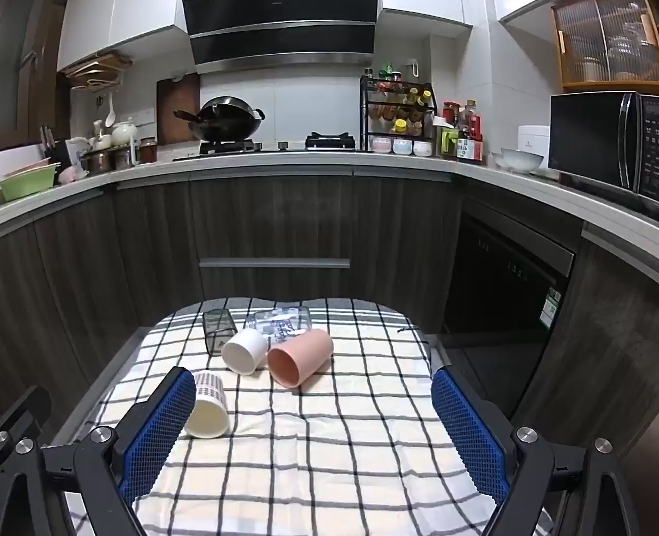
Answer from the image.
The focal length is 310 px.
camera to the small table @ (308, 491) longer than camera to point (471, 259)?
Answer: no
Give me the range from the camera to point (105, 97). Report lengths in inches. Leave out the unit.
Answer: 48.6
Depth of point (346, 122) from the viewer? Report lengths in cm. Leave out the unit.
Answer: 145.6
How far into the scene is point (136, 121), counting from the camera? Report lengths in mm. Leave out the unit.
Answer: 1375
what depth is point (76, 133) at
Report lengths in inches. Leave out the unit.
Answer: 49.0
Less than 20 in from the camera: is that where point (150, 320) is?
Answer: no
